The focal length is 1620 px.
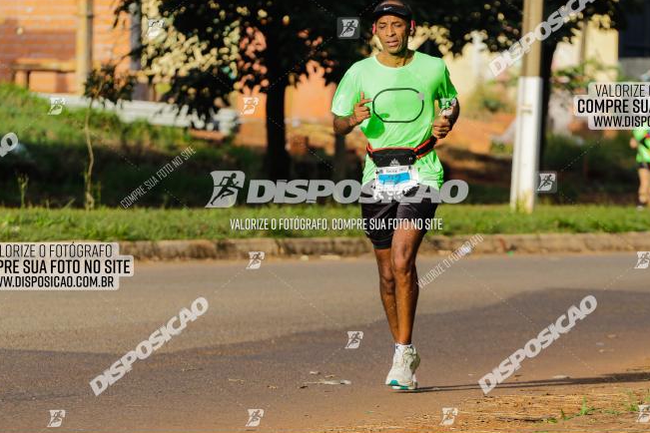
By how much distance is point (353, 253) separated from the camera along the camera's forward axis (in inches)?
674

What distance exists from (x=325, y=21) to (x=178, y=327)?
11.8 meters

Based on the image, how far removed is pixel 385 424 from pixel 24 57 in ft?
97.7

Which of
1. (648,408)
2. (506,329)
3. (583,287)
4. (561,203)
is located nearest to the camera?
(648,408)

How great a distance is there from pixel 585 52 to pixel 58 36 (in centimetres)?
1443

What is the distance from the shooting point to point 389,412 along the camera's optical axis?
314 inches

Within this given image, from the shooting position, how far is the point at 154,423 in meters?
7.49

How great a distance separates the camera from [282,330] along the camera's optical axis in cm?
1097

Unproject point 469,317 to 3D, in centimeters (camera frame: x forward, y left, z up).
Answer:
(1205, -108, -75)

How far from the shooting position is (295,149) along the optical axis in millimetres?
30897

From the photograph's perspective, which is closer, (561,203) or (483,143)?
(561,203)

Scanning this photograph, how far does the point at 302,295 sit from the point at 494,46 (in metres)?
14.5

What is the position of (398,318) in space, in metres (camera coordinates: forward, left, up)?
(8.55, -0.39, -0.54)

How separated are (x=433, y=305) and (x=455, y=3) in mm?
13344

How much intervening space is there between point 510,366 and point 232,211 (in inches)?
363

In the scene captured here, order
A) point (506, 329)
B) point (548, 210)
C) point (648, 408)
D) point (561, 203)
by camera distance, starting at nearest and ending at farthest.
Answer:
point (648, 408)
point (506, 329)
point (548, 210)
point (561, 203)

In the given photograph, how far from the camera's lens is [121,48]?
34.6 meters

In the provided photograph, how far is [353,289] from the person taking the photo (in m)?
13.5

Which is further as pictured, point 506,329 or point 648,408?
point 506,329

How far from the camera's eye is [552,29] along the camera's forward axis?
24.8 meters

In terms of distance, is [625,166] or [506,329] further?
[625,166]

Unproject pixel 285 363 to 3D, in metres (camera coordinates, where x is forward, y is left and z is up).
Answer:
(9.59, 0.24, -0.87)

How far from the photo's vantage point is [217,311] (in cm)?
1179
